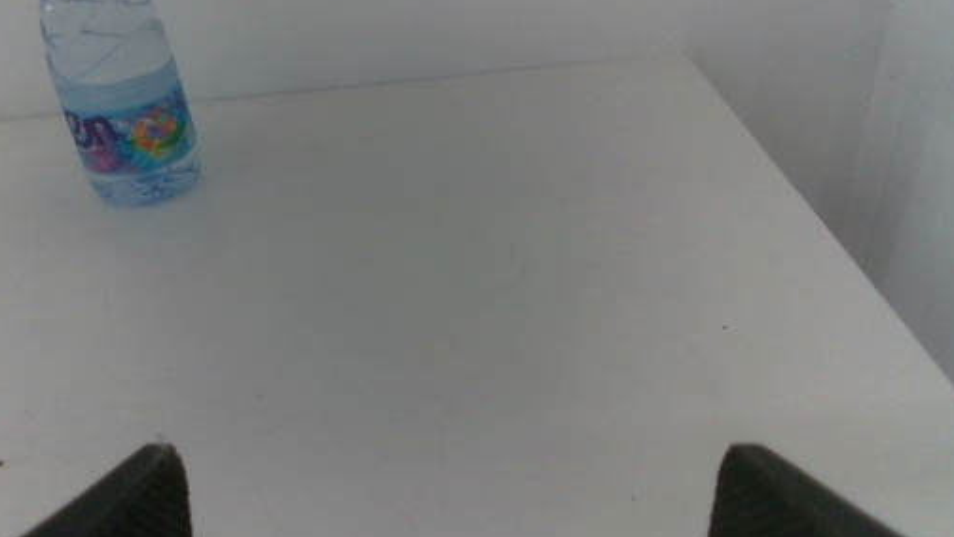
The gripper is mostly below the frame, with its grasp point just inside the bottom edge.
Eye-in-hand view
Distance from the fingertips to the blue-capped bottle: 395 mm.
